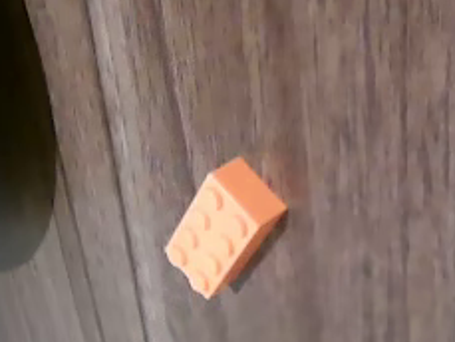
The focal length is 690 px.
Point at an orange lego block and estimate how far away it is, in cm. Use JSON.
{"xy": [235, 209], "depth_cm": 15.8}
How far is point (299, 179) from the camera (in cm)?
15.6
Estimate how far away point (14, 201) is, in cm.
24.4
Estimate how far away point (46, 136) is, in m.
0.215
